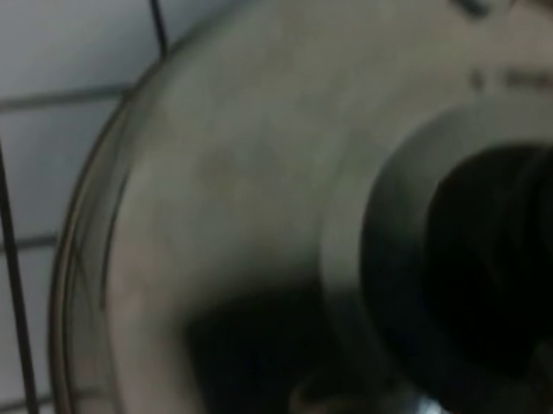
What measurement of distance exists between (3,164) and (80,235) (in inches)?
1.30

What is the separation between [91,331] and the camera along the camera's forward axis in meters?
0.221

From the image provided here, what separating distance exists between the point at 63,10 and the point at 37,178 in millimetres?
58

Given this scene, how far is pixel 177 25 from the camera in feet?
0.880

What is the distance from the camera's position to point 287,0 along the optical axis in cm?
25.9

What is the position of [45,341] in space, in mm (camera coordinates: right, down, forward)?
(-60, 35, 225)

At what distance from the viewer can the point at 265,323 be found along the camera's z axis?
0.730 feet

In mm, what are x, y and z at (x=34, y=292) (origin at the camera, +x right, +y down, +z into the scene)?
(-65, 23, 230)

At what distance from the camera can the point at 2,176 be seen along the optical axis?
242mm

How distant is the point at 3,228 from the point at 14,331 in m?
0.030

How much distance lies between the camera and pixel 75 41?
26.2 cm

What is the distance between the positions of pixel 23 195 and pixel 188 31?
2.82 inches

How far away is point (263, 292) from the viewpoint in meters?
0.225

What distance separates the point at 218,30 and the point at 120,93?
3.5 centimetres

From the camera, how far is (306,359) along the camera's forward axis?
220 mm

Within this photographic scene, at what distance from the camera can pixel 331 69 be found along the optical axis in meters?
0.251

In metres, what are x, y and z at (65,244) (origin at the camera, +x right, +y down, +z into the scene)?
(-0.058, 0.010, 0.234)
